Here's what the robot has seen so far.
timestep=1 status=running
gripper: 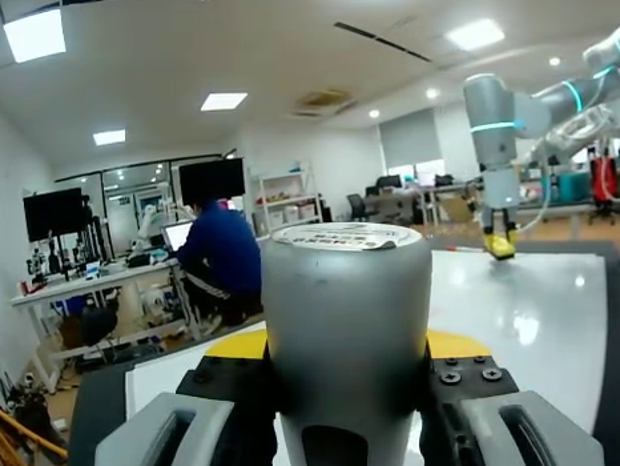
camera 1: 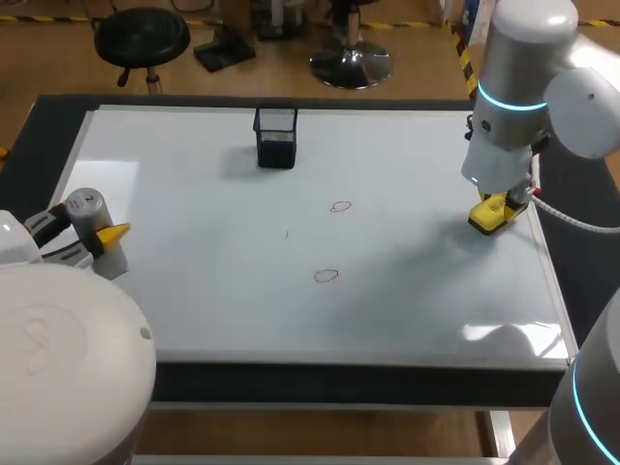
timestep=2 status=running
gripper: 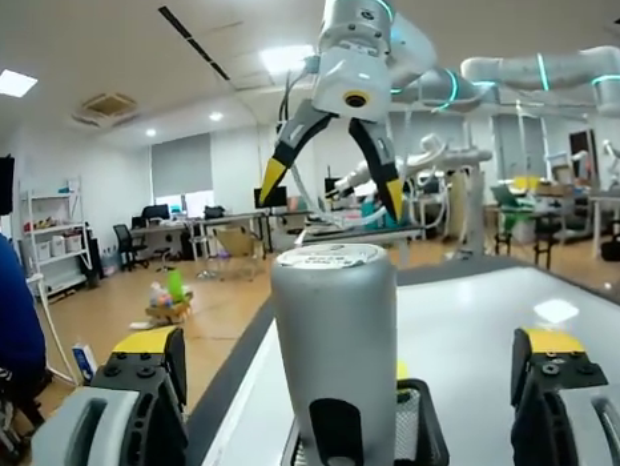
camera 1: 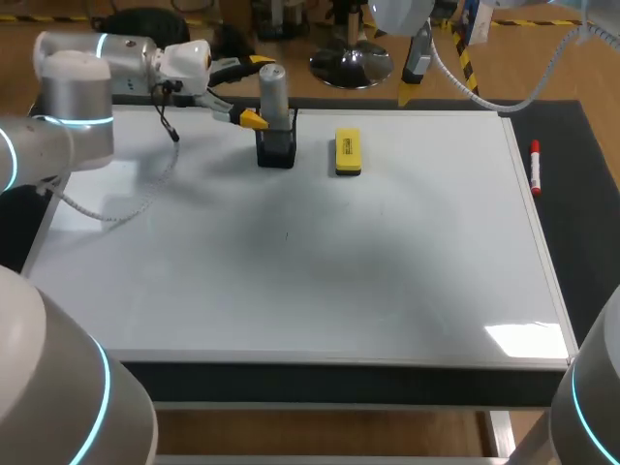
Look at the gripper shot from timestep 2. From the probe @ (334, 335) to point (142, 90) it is 13.5 ft.
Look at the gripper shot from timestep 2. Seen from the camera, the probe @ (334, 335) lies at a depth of 0.2 ft.
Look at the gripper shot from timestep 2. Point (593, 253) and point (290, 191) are 16.3 ft apart.
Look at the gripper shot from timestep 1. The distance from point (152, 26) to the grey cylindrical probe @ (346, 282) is 9.0 ft.
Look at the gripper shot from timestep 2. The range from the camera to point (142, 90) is 9.7 ft.
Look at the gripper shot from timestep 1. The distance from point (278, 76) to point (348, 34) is 3.9 ft.
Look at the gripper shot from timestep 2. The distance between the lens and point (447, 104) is 1.7 ft.
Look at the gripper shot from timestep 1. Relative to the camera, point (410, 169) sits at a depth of 18.5 ft.
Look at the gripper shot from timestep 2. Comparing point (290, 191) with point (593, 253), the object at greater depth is point (290, 191).
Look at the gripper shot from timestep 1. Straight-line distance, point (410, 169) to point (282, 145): 9.0 ft.
